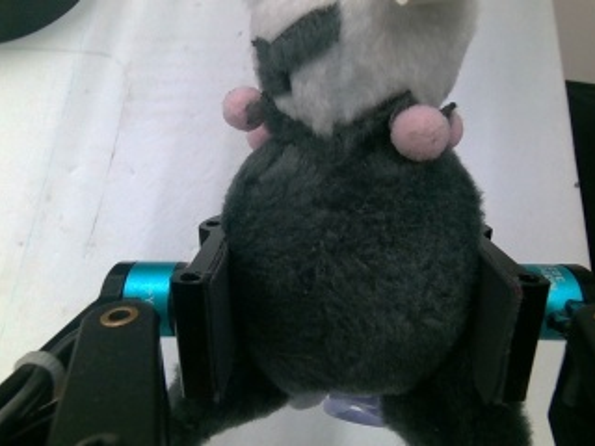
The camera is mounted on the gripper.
**Assess if the spot at (538, 28) is at a larger distance from the camera than the plush toy at (350, 251). (yes/no)**
Yes.

**Need depth of the spot at (307, 290) from the camera. Report lengths in cm. No need to be exact.**
About 7 cm.

**Between the spot at (118, 218) and the spot at (302, 75), what's closest to the camera?**
The spot at (302, 75).

**How far away from the viewer does the spot at (488, 393) sit? Report lengths in cm. No need to be exact.**
About 7 cm.

**Find the distance between the spot at (328, 376) and the camera. Report lengths in cm. No need to be exact.**
About 7 cm.

**Depth estimate for the spot at (378, 26), please. Report lengths in cm. No need to be exact.**
About 6 cm.

